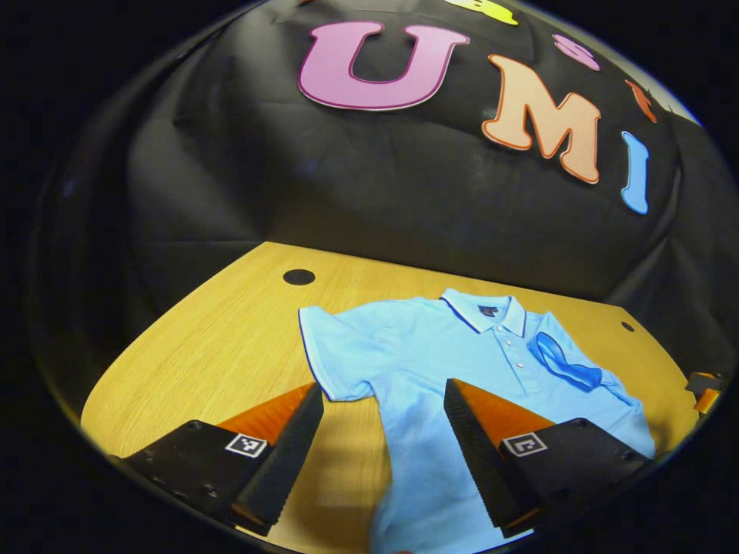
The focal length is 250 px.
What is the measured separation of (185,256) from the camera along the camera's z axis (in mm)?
486

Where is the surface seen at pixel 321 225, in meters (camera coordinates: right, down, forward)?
(-0.096, -0.115, 0.474)

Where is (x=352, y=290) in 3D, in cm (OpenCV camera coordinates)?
(-2.8, 2.5, 39.9)

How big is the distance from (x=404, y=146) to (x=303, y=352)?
406 mm

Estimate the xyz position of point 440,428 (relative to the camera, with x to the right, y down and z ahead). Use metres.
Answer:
(0.061, 0.155, 0.176)

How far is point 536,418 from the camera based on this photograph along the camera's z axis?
7.6 centimetres

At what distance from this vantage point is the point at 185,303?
285 mm

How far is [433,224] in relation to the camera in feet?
1.493

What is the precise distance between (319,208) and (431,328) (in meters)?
0.322

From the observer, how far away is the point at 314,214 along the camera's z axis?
0.461m

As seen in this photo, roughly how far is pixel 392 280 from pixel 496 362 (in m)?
0.248

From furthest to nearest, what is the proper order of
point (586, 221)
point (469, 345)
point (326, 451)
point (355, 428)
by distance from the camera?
point (586, 221) > point (469, 345) > point (355, 428) > point (326, 451)

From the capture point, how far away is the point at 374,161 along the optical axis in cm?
40.2

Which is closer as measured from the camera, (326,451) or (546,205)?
(326,451)

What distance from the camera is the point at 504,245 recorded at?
1.515 ft

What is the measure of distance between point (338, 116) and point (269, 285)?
36.2cm

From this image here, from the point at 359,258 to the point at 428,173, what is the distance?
0.240 metres

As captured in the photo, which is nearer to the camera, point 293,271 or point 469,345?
point 469,345

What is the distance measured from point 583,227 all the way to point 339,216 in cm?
56.7

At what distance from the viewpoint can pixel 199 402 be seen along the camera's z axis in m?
0.159

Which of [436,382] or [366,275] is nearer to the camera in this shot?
[436,382]

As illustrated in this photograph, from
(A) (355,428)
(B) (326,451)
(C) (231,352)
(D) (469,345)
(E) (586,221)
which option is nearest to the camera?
(B) (326,451)

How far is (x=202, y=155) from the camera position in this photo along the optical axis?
38.0cm
